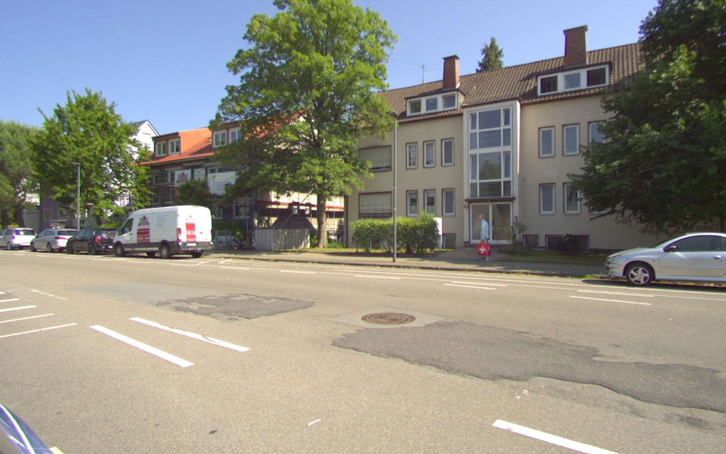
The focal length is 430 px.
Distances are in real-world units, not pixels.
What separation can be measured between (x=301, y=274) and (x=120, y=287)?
16.7ft

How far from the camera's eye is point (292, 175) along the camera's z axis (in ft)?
71.4

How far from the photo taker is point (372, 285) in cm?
1080

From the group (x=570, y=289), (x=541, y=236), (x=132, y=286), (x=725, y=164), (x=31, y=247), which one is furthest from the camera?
(x=31, y=247)

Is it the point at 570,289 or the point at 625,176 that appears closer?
the point at 570,289

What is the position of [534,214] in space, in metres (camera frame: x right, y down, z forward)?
(8.84, -0.63, 22.03)

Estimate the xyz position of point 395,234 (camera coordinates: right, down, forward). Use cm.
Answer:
(145, 32, 1897)

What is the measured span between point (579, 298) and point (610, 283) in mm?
3389

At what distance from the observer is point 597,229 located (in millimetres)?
20616

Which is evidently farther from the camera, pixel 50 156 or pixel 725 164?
pixel 50 156

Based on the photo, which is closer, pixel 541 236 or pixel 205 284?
pixel 205 284

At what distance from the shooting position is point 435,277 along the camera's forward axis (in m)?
12.5

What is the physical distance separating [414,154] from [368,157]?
3.06m

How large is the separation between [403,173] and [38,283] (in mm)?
18850

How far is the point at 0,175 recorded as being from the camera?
35849 millimetres

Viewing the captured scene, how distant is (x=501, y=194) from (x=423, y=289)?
15438 millimetres

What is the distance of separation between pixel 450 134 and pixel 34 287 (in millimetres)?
20124

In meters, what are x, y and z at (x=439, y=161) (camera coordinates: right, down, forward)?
(4.43, -3.66, 24.63)

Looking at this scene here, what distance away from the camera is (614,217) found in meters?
20.2

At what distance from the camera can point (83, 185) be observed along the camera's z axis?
105ft

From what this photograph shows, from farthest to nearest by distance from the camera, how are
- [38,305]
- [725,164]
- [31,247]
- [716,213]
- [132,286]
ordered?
1. [31,247]
2. [716,213]
3. [725,164]
4. [132,286]
5. [38,305]

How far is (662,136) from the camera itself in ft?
42.6

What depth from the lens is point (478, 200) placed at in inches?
869
